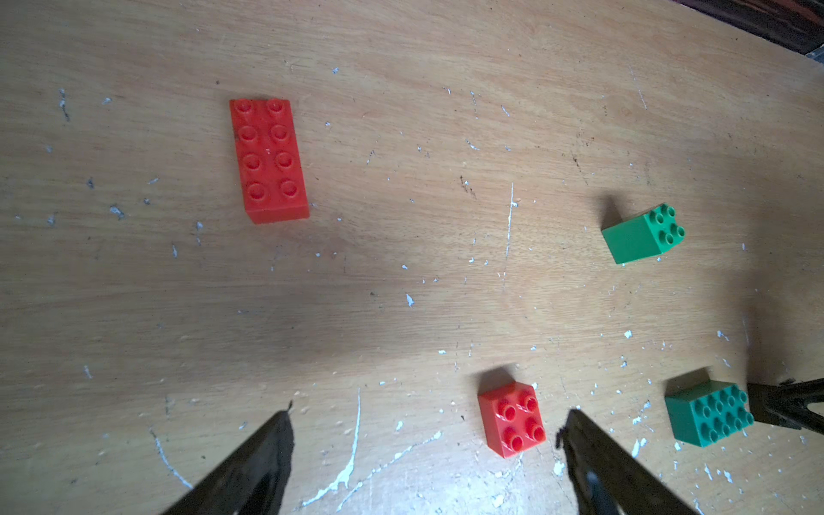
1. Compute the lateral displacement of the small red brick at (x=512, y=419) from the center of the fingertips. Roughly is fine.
Maybe 55 millimetres to the right.
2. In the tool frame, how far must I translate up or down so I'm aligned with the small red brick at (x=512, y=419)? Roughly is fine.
It's 71 millimetres down in the gripper's frame.
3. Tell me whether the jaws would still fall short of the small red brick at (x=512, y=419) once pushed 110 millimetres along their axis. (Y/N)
N
